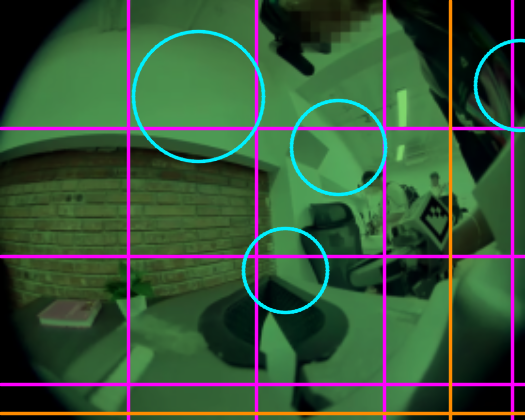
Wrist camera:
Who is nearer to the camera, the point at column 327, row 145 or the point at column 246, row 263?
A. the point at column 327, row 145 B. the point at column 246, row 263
B. the point at column 246, row 263
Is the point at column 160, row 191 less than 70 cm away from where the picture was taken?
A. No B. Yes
B. Yes
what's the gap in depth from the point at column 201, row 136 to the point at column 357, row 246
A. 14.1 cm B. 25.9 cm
B. 25.9 cm
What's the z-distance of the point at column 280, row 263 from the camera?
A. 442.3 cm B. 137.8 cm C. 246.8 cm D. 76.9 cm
D. 76.9 cm
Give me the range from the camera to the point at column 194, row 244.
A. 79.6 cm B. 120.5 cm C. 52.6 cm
C. 52.6 cm
